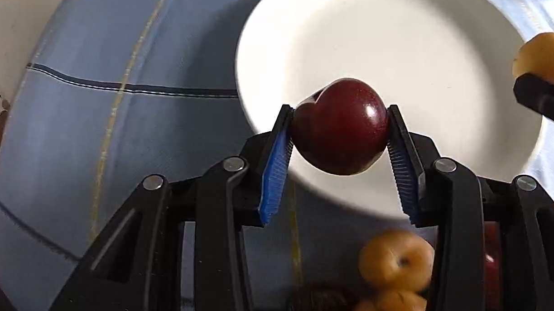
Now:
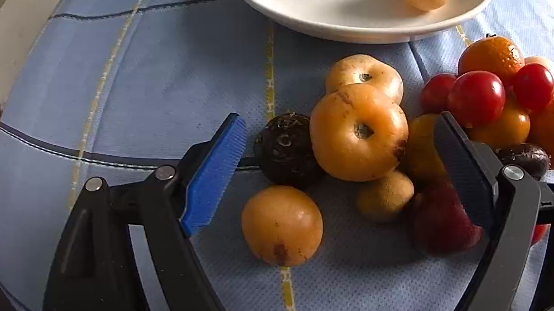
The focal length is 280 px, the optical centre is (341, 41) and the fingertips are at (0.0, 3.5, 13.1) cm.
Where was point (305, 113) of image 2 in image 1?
[337, 281]
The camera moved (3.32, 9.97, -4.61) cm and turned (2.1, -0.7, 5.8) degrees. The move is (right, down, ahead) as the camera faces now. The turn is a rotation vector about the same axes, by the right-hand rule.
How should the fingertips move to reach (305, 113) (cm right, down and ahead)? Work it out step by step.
In image 1: (337, 281)
Lens distortion: too large to triangulate
Depth ~ 16.9 cm
Right of the camera ~ -2.2 cm
Down from the camera ~ 4.5 cm
Offset = (right, down, depth) - fingertips = (-2.2, 4.5, 16.9) - (0.0, 3.5, 13.1) = (-2.2, 1.0, 3.8) cm
Between the fingers? no
